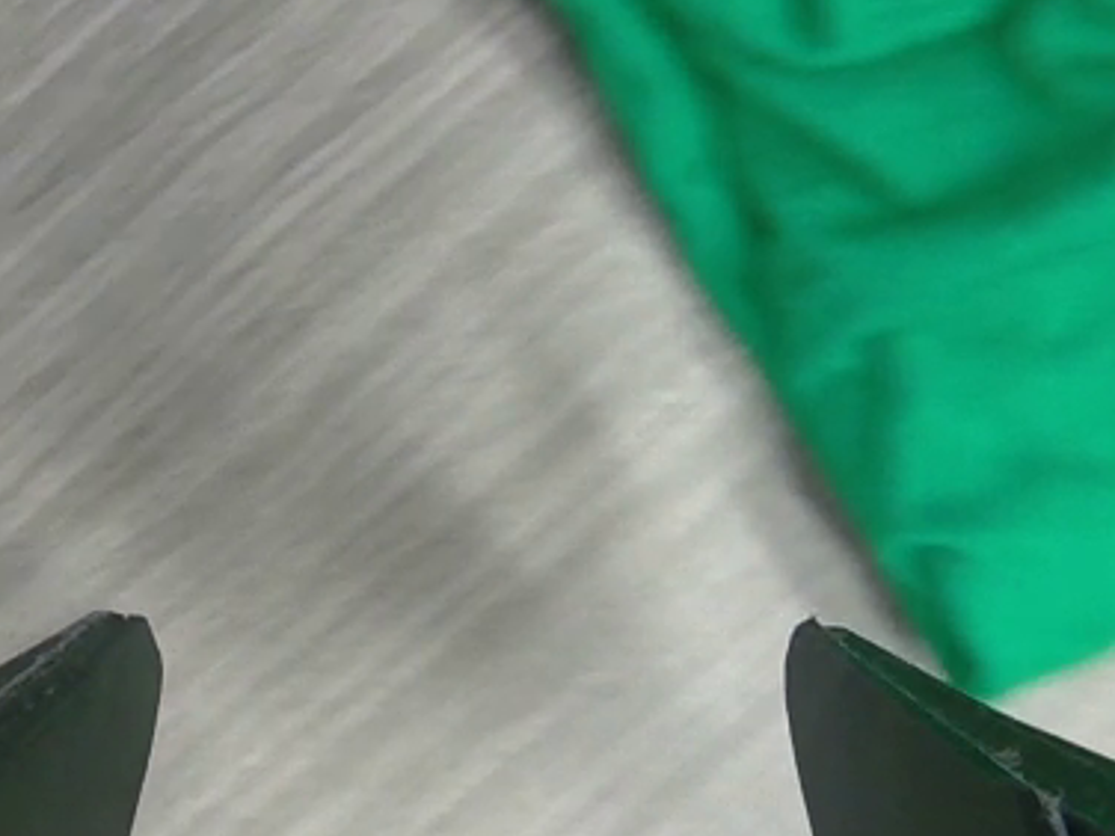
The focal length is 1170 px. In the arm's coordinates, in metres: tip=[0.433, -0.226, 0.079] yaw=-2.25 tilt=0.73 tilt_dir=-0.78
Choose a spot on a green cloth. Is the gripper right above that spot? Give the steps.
Green cloth: at (1021, 99)
Where the gripper would land: (442, 554)
Error right in the image ≈ 0.081 m
Error up in the image ≈ 0.073 m
Image right, in the arm's axes = (cos(yaw), sin(yaw)) = (cos(-2.25), sin(-2.25)) = (-0.628, -0.778)
Image up, in the arm's axes = (-sin(yaw), cos(yaw)) = (0.778, -0.628)
Move = error right × image right + error up × image up = 0.081 × (-0.628, -0.778) + 0.073 × (0.778, -0.628) = (0.006, -0.109) m
New position = tip + move = (0.433, -0.226) + (0.006, -0.109) = (0.439, -0.335) m
Length of the move = √(0.006² + (-0.109)²) = 0.109 m
Lined up (within 0.02 m)? 0.109 ≥ 0.02, so no
